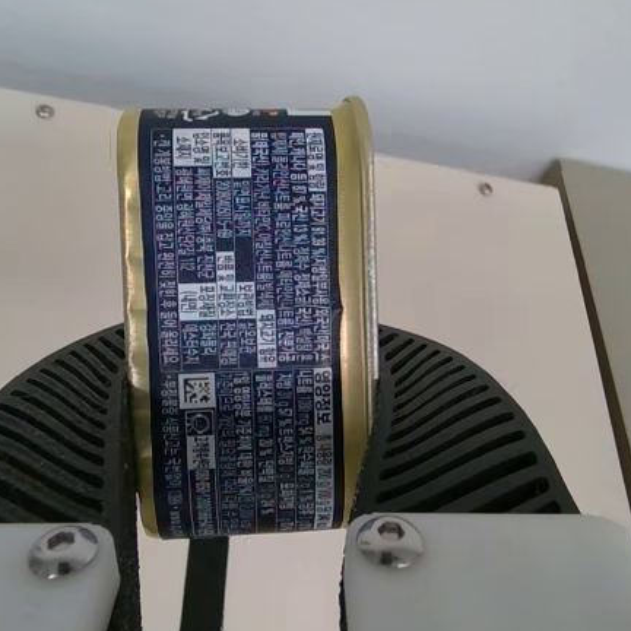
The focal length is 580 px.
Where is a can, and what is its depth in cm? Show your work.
Pixel: (247, 202)
Edges: (242, 109), (263, 531)
Span in pixels = sqrt((263 - 242)^2 + (531 - 109)^2) = 423 px
True span ≈ 7.7 cm
Depth = focal length * true span / span in pixels = 580 * 7.7 / 423 = 10.6 cm
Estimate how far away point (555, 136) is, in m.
0.578
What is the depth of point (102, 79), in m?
0.522
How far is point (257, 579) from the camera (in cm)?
35.9
